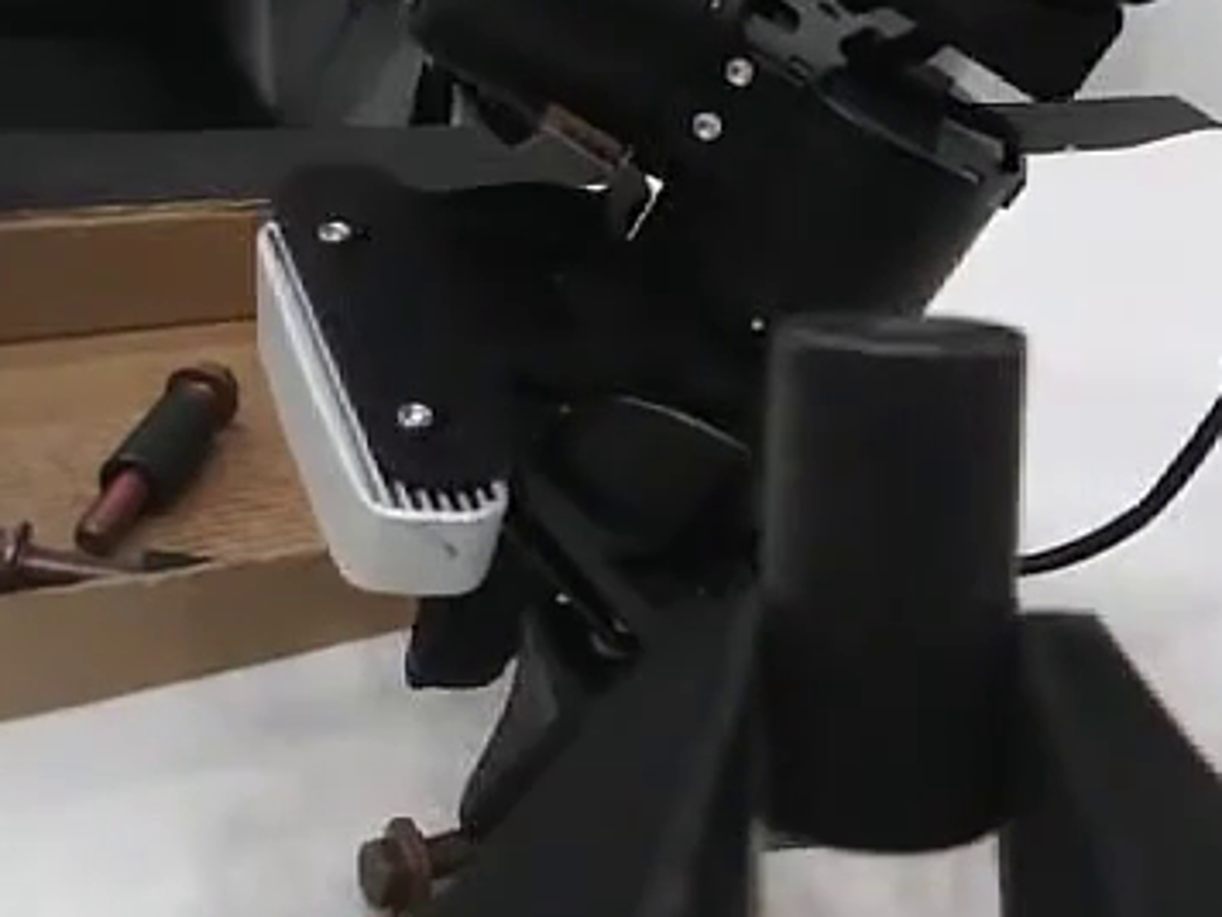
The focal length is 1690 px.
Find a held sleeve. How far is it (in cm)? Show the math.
Position in the image: (890, 492)
Opposite edges: (882, 849), (895, 320)
Apparent size = √((895 − 882)² + (849 − 320)²) = 529 px
Real size ≈ 3.5 cm
Distance from the camera = focal length × real size ÷ apparent size = 1690 × 3.5 ÷ 529 = 11.2 cm
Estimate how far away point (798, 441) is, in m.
0.115
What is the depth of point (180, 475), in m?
0.449
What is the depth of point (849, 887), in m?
0.403
